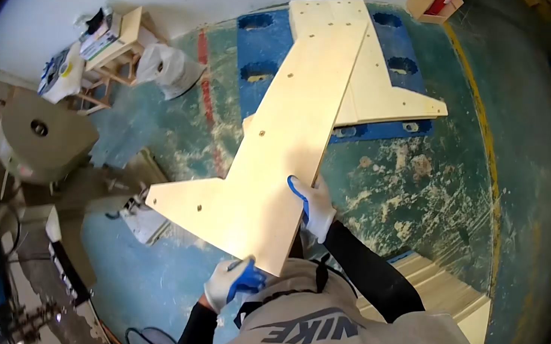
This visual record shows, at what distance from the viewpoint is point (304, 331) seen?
0.279 metres

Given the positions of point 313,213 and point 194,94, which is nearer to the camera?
point 313,213

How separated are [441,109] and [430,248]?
0.957 metres

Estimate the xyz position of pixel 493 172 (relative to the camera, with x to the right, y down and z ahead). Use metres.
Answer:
(1.781, -0.055, 1.250)

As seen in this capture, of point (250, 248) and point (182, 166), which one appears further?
point (182, 166)

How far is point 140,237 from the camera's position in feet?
4.406

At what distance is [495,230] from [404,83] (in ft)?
4.799

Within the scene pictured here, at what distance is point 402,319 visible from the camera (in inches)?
10.30

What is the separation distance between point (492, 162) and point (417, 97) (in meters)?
1.092

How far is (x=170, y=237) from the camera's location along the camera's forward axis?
136.9 cm

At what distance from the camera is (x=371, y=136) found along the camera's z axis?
1198 millimetres

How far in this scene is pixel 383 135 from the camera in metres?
1.210

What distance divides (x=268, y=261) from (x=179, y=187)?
0.352 meters

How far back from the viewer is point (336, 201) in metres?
1.351

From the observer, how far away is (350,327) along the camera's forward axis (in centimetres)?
26.5

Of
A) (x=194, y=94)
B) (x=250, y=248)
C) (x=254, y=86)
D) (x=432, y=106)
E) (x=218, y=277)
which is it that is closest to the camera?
(x=218, y=277)

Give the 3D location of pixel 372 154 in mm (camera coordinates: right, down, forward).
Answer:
(598, -117, 1340)

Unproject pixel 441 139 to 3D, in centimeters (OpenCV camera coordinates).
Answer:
(116.6, -26.7, 130.9)

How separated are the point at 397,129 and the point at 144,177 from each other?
153.1 cm

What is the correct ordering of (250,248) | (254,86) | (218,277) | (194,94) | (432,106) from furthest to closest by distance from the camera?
(194,94) → (254,86) → (432,106) → (250,248) → (218,277)

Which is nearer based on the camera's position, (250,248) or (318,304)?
(318,304)

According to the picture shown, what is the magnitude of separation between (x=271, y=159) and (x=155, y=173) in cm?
111.0

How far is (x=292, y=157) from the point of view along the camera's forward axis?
50.9 cm
